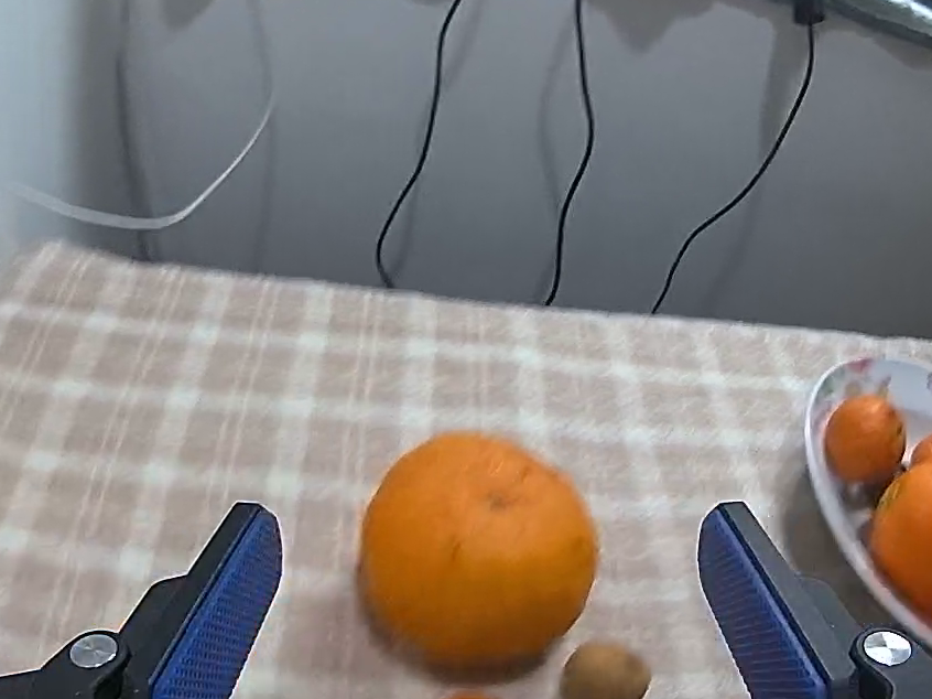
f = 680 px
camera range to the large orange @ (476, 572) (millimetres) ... 174
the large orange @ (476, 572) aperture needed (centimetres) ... 7.0
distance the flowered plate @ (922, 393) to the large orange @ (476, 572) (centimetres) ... 27.4
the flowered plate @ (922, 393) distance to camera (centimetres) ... 31.0
